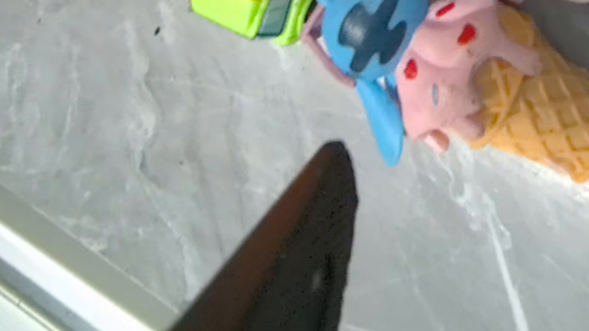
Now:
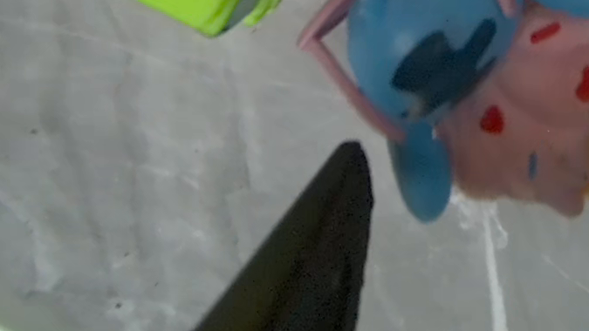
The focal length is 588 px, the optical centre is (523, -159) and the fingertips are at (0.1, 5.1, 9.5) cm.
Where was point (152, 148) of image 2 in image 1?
[250, 170]
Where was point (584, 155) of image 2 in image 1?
[469, 85]
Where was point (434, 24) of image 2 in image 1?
out of view
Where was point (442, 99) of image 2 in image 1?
[373, 53]
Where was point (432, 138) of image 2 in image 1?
[378, 87]
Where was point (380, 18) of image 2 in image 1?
[330, 2]
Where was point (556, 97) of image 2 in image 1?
[446, 46]
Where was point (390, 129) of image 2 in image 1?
[350, 82]
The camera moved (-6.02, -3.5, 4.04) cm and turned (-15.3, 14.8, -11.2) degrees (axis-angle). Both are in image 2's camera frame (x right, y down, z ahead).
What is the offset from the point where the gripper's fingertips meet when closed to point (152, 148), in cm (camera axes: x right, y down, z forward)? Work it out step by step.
Match in image 1: (250, 170)
Lens distortion: small
Corrected for the turn = (250, 170) rotated by (15.3, -14.8, 11.2) degrees = (26, -50)
Shift in y = -50 - 148 = -198 px
Pixels from centre = -50 - (-159) = 109 px
Depth = (focal length * move down - pixels from centre * move ahead) / shift = (588 * (-3.5) - 109 * 4.04) / (-198) = (-2058 - 440.36) / (-198) = -2498.36 / (-198) = 12.6 cm
Right of the camera ≈ -8.0 cm
Down from the camera ≈ 6.2 cm
Offset = (right, down, depth) - fingertips = (-8.0, 6.2, 12.6) - (0.1, 5.1, 9.5) = (-8.1, 1.1, 3.1) cm
Is that point where the fingertips would close? no
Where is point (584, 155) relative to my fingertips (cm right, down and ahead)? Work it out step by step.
Match in image 1: (469, 85)
Lens distortion: small
Corrected for the turn = (469, 85) rotated by (15.3, -14.8, 11.2) degrees = (286, -104)
Shift in x = 286 - 584 = -298 px
Pixels from centre = 286 - 523 = -237 px
Depth = (focal length * move right - pixels from centre * move ahead) / shift = (588 * (-6.02) - (-237) * 4.04) / (-298) = (-3539.76 - (-957.48)) / (-298) = -2582.28 / (-298) = 8.7 cm
Right of the camera ≈ 0.9 cm
Down from the camera ≈ 4.3 cm
Offset = (right, down, depth) - fingertips = (0.9, 4.3, 8.7) - (0.1, 5.1, 9.5) = (0.8, -0.8, -0.8) cm
Is that point where the fingertips would close? maybe
